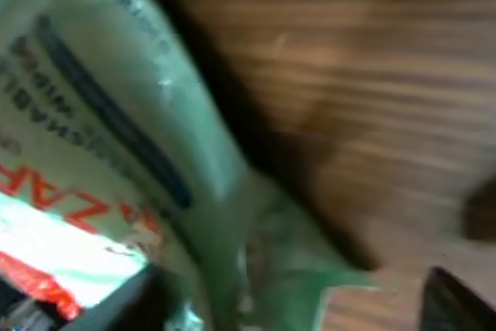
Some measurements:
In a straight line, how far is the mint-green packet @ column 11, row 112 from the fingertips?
About 64 millimetres from the mint-green packet @ column 11, row 112.
